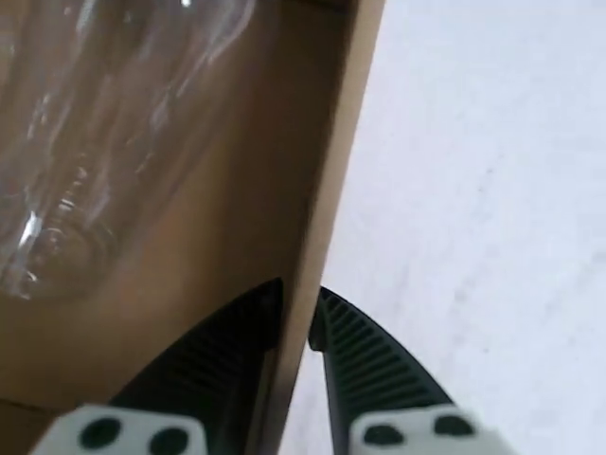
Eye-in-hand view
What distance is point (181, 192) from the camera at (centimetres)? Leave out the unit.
15.8
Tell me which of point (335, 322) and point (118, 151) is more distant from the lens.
point (118, 151)
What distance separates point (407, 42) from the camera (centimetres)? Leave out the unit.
16.2
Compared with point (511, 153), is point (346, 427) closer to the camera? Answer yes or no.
Yes
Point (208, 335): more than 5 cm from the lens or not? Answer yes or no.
Yes
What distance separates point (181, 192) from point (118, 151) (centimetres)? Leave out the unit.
2.6
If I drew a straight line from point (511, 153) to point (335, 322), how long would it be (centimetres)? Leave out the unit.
10.4
